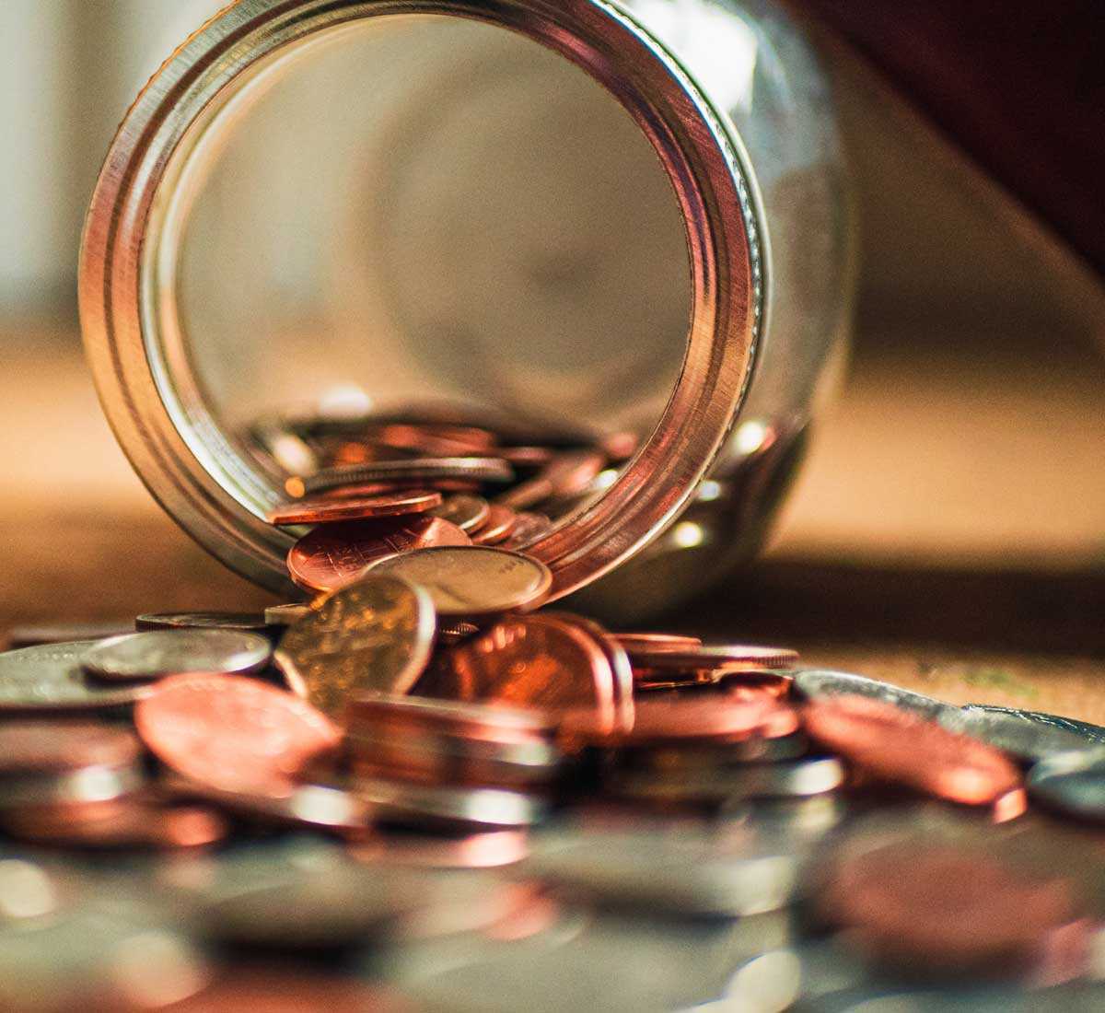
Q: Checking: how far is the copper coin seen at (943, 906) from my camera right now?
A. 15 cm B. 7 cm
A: A. 15 cm
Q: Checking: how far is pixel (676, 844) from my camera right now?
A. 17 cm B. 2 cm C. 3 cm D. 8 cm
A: A. 17 cm
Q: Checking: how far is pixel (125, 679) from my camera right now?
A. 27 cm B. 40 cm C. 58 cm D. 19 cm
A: D. 19 cm
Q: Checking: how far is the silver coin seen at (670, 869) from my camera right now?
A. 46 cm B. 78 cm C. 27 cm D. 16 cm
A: D. 16 cm
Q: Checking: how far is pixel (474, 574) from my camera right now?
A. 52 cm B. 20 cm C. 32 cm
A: B. 20 cm
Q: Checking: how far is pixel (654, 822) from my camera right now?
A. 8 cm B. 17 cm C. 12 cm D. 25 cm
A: B. 17 cm
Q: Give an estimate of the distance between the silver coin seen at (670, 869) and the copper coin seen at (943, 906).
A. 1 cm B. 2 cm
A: B. 2 cm
